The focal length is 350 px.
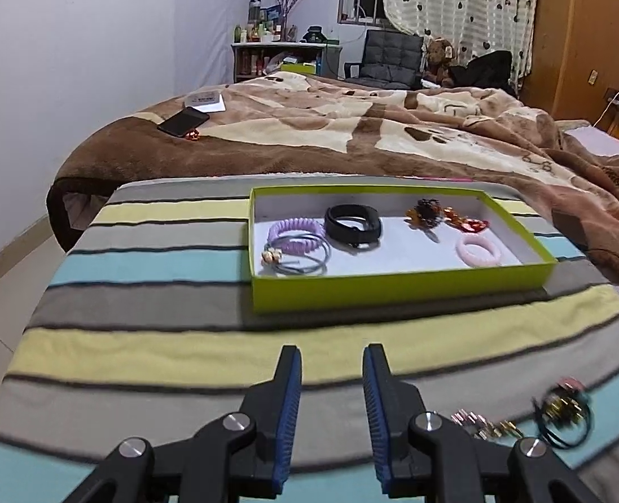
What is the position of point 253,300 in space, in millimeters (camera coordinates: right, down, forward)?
(-39, 34, 240)

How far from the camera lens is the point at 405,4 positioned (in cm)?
205.3

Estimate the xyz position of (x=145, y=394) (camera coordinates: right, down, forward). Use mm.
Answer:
(-101, 85, 182)

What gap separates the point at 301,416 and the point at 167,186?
1.147 feet

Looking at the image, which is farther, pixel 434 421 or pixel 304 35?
pixel 304 35

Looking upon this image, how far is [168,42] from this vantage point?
1.641 metres

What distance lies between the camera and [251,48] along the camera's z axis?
2337mm

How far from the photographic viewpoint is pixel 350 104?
42.91 inches

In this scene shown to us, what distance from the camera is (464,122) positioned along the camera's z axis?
41.62 inches

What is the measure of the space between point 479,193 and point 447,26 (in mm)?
2477

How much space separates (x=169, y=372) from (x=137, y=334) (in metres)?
0.044

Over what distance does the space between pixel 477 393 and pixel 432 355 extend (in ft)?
0.137

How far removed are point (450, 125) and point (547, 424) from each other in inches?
43.68

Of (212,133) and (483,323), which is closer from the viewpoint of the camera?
(483,323)

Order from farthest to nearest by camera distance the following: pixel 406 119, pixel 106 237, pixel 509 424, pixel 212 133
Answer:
1. pixel 406 119
2. pixel 212 133
3. pixel 106 237
4. pixel 509 424

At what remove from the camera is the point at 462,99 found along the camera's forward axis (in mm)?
1282

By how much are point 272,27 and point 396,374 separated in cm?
285.9

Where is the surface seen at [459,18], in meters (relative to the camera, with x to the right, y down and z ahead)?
(1.083, -1.766, 1.998)

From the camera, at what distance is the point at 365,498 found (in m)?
0.140

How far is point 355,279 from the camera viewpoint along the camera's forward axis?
23.9 centimetres

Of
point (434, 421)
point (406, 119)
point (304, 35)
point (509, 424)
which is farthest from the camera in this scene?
point (304, 35)

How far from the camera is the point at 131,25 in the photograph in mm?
1323

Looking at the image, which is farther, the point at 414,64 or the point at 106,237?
the point at 414,64
